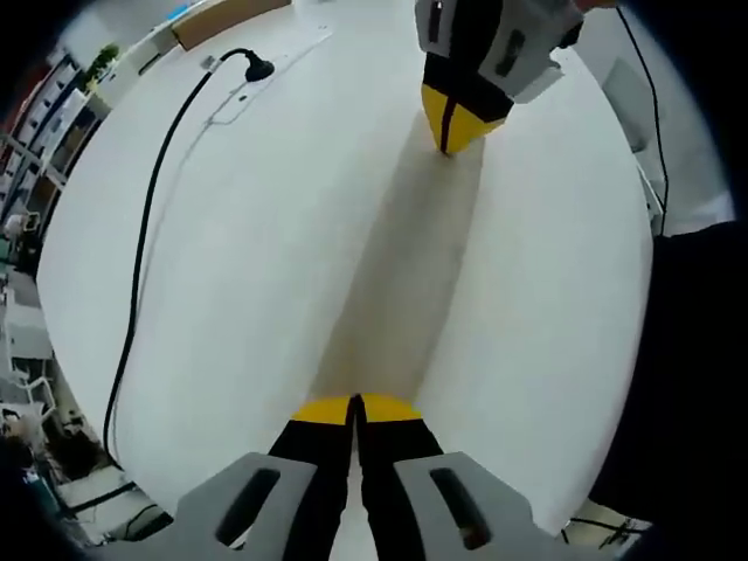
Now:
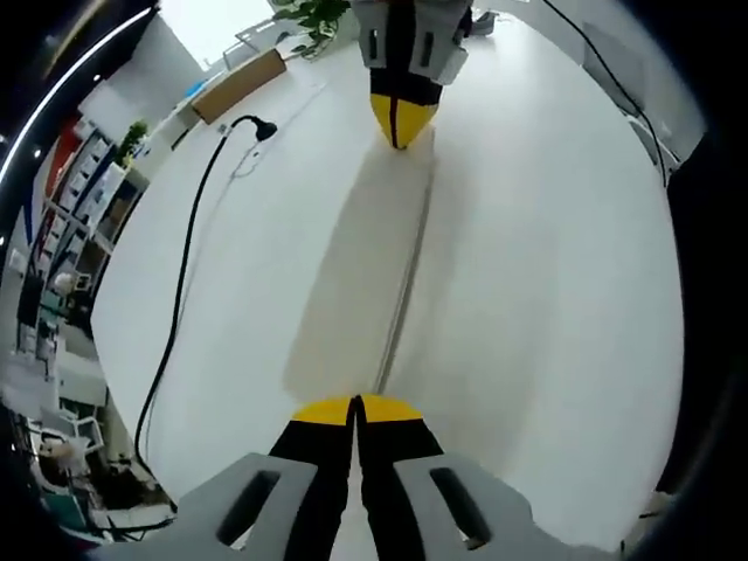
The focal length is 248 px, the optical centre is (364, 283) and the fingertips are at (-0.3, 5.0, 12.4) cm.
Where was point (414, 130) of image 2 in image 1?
[466, 140]
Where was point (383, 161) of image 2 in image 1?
[424, 161]
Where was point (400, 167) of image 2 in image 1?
[445, 173]
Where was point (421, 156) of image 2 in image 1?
[470, 166]
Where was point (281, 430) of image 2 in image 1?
[280, 430]
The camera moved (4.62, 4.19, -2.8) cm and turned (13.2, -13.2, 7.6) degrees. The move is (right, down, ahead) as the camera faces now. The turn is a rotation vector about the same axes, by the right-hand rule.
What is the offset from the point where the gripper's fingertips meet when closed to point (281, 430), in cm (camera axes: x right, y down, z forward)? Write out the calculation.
Same point in image 1: (280, 430)
Lens distortion: too large to triangulate
Estimated depth ≈ 15.2 cm
Right of the camera ≈ -6.2 cm
Down from the camera ≈ 10.9 cm
From the fingertips = (right, down, depth) - fingertips = (-6.2, 10.9, 15.2) - (-0.3, 5.0, 12.4) = (-5.9, 5.9, 2.8) cm
Between the fingers? no
